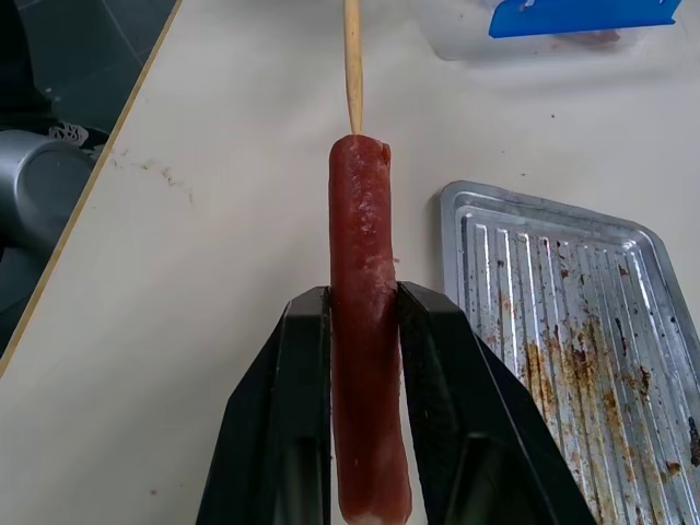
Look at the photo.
Q1. the depth at the spot at (222,318)?
A1. 19 cm.

Q2. What's the camera depth reading for the sausage near (361,329)?
A2. 9 cm.

Q3. Is the spot at (172,132) or the spot at (28,409) the nearer one?
A3. The spot at (28,409).

